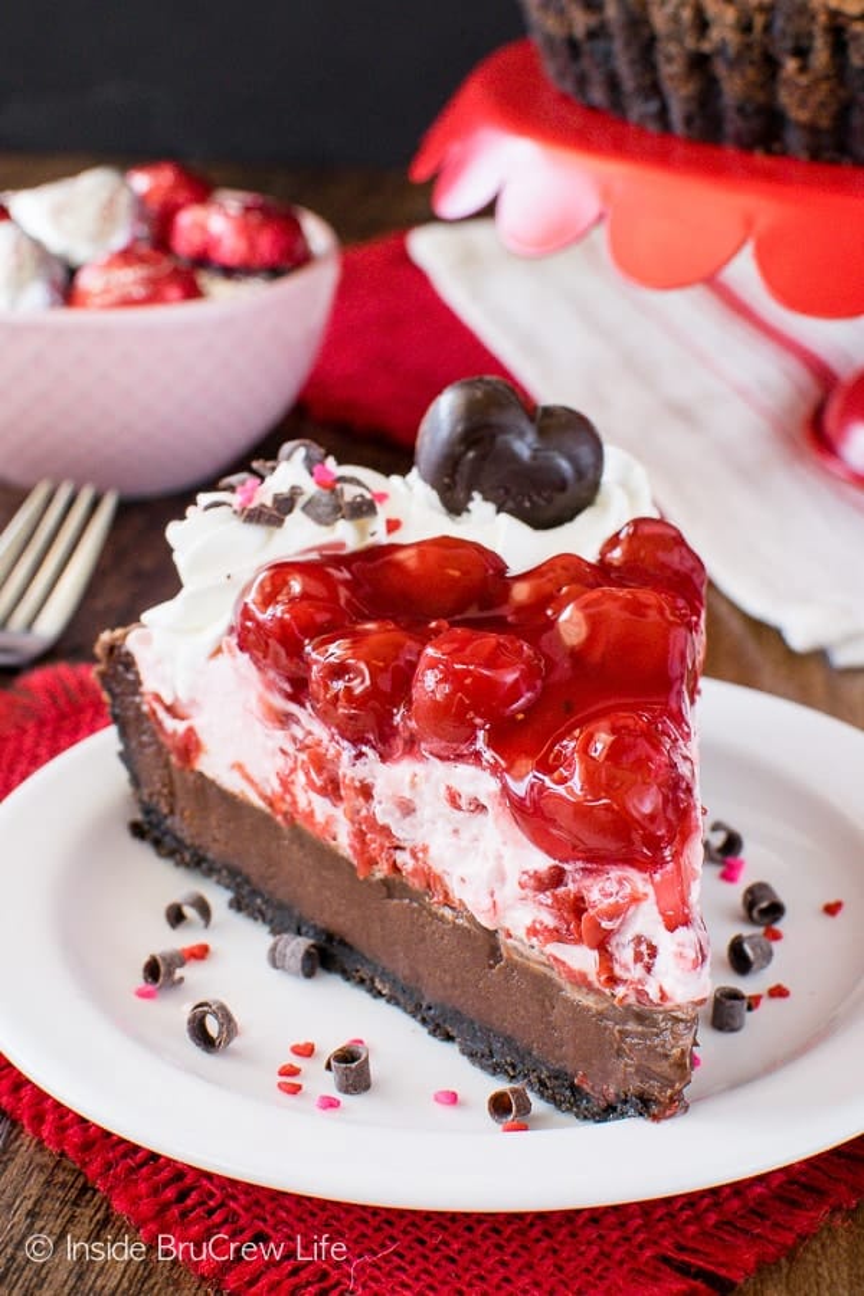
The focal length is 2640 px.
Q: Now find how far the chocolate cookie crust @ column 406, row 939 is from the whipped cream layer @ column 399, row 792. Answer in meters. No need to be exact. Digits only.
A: 0.03
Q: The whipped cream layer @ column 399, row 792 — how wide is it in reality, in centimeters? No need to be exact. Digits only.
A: 7
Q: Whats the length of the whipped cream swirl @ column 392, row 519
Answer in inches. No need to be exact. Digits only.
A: 3
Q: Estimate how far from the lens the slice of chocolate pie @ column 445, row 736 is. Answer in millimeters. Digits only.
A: 368
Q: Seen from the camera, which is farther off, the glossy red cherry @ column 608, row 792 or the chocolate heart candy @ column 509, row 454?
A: chocolate heart candy
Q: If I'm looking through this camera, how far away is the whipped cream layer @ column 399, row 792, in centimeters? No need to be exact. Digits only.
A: 38
